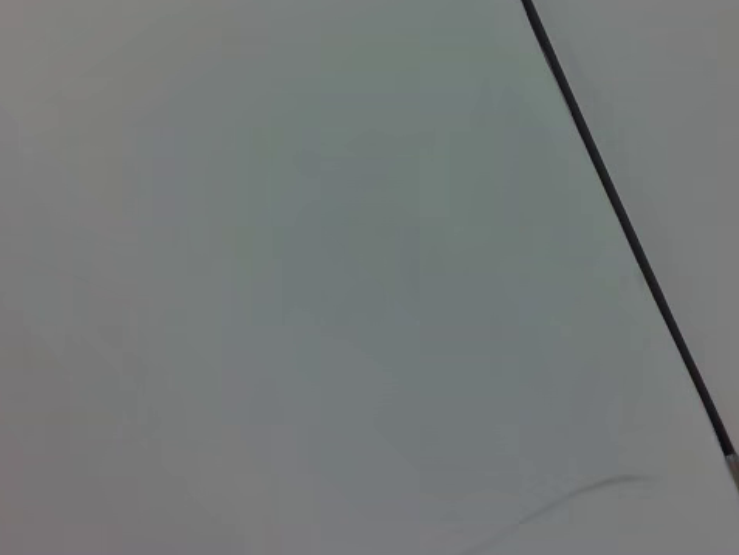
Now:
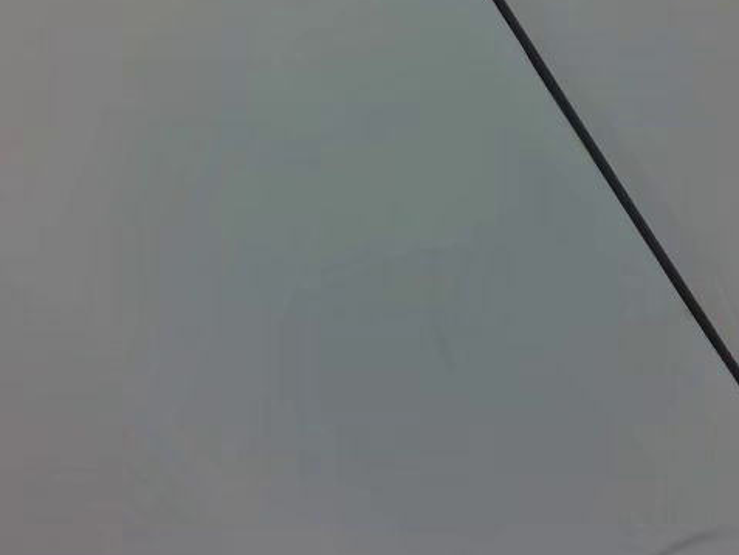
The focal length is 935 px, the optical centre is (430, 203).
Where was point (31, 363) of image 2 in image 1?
[32, 244]
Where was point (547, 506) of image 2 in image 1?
[488, 433]
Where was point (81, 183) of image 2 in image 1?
[92, 82]
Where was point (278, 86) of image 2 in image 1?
[287, 14]
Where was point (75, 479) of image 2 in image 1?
[63, 354]
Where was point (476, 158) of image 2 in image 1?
[466, 109]
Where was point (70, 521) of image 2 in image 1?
[56, 390]
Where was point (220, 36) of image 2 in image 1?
out of view
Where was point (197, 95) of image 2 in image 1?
[210, 12]
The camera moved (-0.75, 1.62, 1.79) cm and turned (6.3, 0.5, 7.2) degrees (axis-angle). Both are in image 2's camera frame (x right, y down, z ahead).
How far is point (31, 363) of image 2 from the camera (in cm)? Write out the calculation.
Match in image 1: (32, 244)
Lens distortion: small
Corrected for the turn = (32, 244) rotated by (-6.3, -0.5, -7.2) degrees = (32, 399)
Shift in y = 399 - 363 = 36 px
Pixels from centre = 399 - 203 = 196 px
Depth = (focal length · move down - pixels from centre · move ahead) / shift = (935 · 1.62 - 196 · 1.79) / 36 = (1514.7 - 350.84) / 36 = 1163.86 / 36 = 32.3 cm
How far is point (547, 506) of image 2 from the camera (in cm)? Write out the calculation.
Match in image 1: (488, 433)
Lens distortion: small
Corrected for the turn = (488, 433) rotated by (-6.3, -0.5, -7.2) degrees = (518, 536)
Shift in y = 536 - 506 = 30 px
Pixels from centre = 536 - 203 = 333 px
Depth = (focal length · move down - pixels from centre · move ahead) / shift = (935 · 1.62 - 333 · 1.79) / 30 = (1514.7 - 596.07) / 30 = 918.63 / 30 = 30.6 cm
